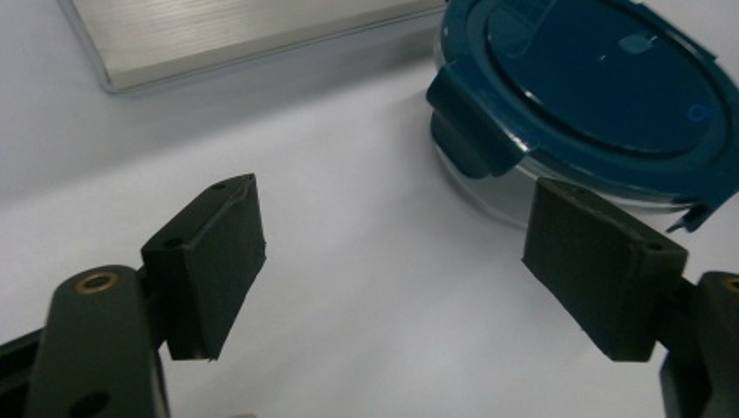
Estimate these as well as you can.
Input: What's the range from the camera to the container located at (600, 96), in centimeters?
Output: 15.6 centimeters
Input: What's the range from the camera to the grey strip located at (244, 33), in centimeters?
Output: 22.1 centimeters
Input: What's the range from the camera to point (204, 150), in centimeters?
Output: 19.1 centimeters
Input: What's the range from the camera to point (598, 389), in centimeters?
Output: 16.5 centimeters
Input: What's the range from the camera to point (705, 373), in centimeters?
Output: 6.2 centimeters
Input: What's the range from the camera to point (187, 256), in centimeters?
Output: 7.0 centimeters
